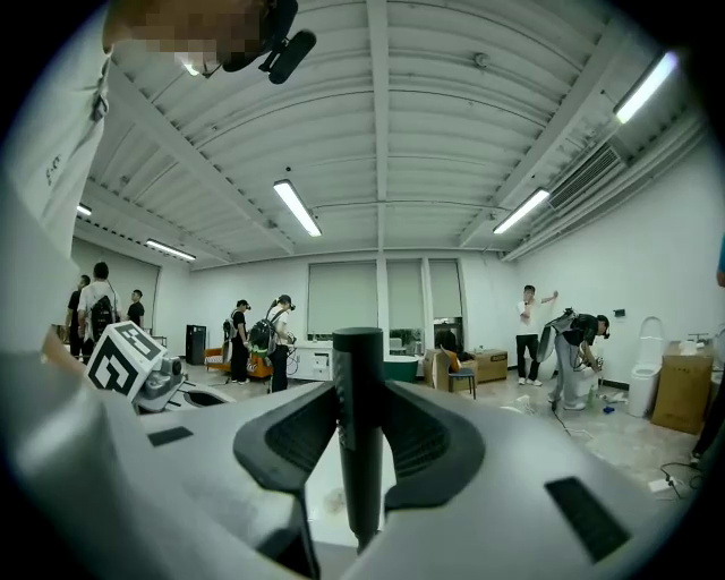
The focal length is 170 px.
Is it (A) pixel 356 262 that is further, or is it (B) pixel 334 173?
(A) pixel 356 262

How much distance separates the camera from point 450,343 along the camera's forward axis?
3.201 meters

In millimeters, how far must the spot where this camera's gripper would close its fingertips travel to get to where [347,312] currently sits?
3353

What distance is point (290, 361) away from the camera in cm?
280.5

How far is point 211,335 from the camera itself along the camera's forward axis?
3.390 m

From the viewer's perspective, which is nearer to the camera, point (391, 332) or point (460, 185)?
point (460, 185)

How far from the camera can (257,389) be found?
2.326 meters

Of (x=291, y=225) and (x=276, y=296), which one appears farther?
(x=276, y=296)

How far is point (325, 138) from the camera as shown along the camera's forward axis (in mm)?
1244

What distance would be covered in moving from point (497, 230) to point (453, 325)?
6.561ft

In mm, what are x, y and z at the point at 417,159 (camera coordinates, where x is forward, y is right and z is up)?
(1504, 568, 1446)

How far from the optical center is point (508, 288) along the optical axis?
10.151 ft

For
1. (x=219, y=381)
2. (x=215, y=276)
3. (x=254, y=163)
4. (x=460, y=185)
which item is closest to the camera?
(x=254, y=163)

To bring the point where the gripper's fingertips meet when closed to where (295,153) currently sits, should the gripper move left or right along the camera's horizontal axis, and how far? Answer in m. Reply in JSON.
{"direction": "left", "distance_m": 0.684}

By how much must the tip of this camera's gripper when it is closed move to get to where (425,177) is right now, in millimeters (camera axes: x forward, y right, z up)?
(1645, 740, 1459)

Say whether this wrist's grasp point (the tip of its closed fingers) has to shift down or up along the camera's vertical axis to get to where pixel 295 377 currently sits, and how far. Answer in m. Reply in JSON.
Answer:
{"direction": "down", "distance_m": 1.436}

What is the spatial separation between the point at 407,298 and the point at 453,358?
1.595 m

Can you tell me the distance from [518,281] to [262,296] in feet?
18.897

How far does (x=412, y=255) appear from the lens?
11.170 ft

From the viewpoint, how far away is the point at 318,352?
2.807 meters

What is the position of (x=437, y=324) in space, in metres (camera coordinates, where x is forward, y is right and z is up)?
(3.322, 1.509, -0.615)

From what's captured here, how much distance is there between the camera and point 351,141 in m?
1.291

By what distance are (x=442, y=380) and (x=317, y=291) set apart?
9.307ft

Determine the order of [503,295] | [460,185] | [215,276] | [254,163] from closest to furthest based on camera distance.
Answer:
[254,163], [460,185], [503,295], [215,276]

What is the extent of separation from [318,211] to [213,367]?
3645 mm

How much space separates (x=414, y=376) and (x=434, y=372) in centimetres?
35.0

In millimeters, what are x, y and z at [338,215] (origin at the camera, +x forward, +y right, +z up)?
(2515, -406, 1231)
